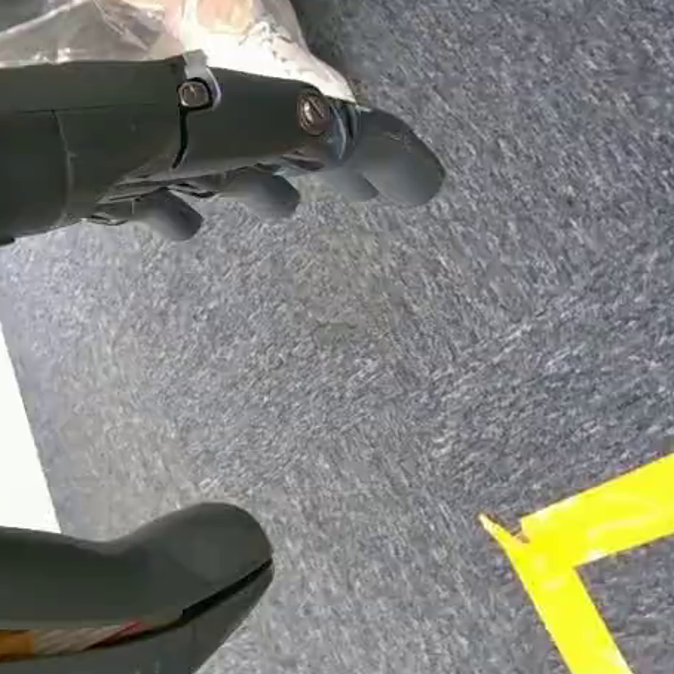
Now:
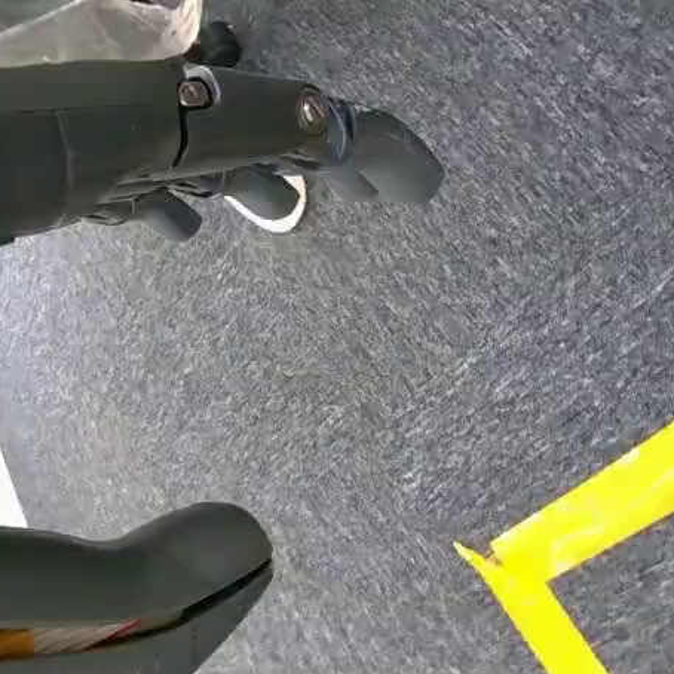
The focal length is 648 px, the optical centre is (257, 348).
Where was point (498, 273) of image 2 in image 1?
[569, 237]
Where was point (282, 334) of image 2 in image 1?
[319, 278]
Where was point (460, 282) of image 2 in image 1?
[525, 243]
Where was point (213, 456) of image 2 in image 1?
[231, 396]
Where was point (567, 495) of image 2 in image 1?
[613, 481]
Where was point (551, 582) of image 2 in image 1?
[580, 568]
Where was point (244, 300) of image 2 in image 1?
[280, 237]
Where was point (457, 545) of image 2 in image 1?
[483, 518]
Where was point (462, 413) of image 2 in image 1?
[507, 383]
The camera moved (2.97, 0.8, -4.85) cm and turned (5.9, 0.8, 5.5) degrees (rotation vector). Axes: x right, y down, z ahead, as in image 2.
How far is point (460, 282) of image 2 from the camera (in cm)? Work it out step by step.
In image 1: (525, 243)
Lens distortion: small
Corrected for the turn = (525, 243) rotated by (-5.9, -0.8, -5.5) degrees = (503, 287)
Parallax in x = 503 − 460 = 43 px
Pixels from centre = 503 − 257 = 246 px
Depth = (focal length × move right − pixels from centre × move ahead) ÷ parallax = (648 × 2.97 − 246 × (-4.85)) ÷ 43 = (1924.56 − (-1193.1)) ÷ 43 = 3117.66 ÷ 43 = 72.5 cm
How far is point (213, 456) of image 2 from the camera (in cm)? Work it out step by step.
In image 1: (231, 396)
Lens distortion: small
Corrected for the turn = (231, 396) rotated by (-5.9, -0.8, -5.5) degrees = (230, 467)
Parallax in x = 230 − 213 = 17 px
Pixels from centre = 230 − 257 = -27 px
Depth = (focal length × move right − pixels from centre × move ahead) ÷ parallax = (648 × 2.97 − (-27) × (-4.85)) ÷ 17 = (1924.56 − 130.95) ÷ 17 = 1793.61 ÷ 17 = 105.5 cm
